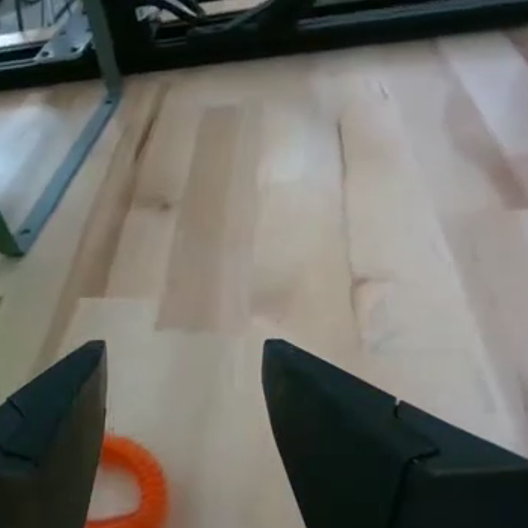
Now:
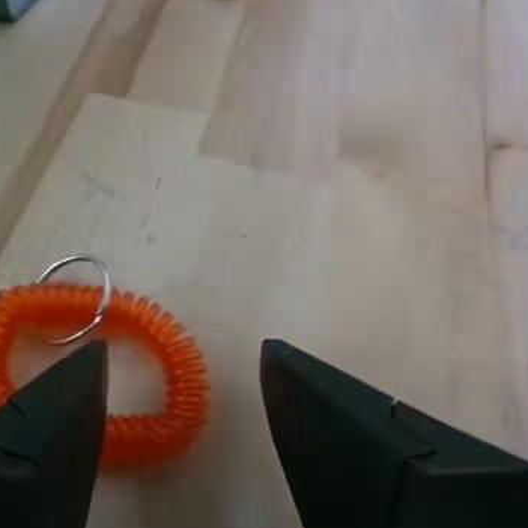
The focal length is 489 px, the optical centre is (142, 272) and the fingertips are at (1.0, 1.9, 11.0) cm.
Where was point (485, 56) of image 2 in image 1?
[347, 217]
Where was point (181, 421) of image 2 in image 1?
[147, 515]
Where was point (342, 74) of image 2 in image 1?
[249, 250]
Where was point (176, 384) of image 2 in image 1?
[146, 490]
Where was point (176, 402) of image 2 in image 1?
[147, 501]
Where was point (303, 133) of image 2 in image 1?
[225, 299]
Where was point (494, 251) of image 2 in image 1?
[361, 360]
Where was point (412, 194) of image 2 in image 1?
[302, 329]
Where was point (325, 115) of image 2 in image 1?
[239, 283]
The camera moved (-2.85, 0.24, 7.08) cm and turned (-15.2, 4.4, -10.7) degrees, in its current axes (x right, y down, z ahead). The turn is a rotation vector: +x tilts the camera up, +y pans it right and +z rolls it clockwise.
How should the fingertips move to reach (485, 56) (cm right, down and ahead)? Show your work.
Same point in image 1: (347, 217)
Lens distortion: small
Without the rotation = (347, 217) rotated by (15.2, -4.4, 10.7) degrees = (333, 121)
Parallax in x = 333 - 485 = -152 px
Pixels from centre = 333 - 142 = 191 px
Depth = (focal length × move right - pixels from centre × move ahead) / parallax = (489 × (-2.85) - 191 × 7.08) / (-152) = (-1393.65 - 1352.28) / (-152) = -2745.93 / (-152) = 18.1 cm
Right of the camera ≈ 12.9 cm
Down from the camera ≈ -8.1 cm
From the fingertips = (right, down, depth) - fingertips = (12.9, -8.1, 18.1) - (1.0, 1.9, 11.0) = (11.9, -10.0, 7.1) cm
Would the fingertips close on that exact spot? no
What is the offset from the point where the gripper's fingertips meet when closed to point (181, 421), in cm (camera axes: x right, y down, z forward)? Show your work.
Same point in image 1: (147, 515)
Lens distortion: small
Without the rotation = (147, 515) rotated by (15.2, -4.4, 10.7) degrees = (81, 364)
Parallax in x = 81 - 181 = -100 px
Pixels from centre = 81 - 142 = -61 px
Depth = (focal length × move right - pixels from centre × move ahead) / parallax = (489 × (-2.85) - (-61) × 7.08) / (-100) = (-1393.65 - (-431.88)) / (-100) = -961.77 / (-100) = 9.6 cm
Right of the camera = (x - centre x) × depth / focal length = (181 - 142) × 9.6 / 489 = 0.8 cm
Down from the camera = (y - centre y) × depth / focal length = (421 - 272) × 9.6 / 489 = 2.9 cm
From the fingertips = (right, down, depth) - fingertips = (0.8, 2.9, 9.6) - (1.0, 1.9, 11.0) = (-0.2, 1.0, -1.4) cm
Would the fingertips close on that exact spot? yes
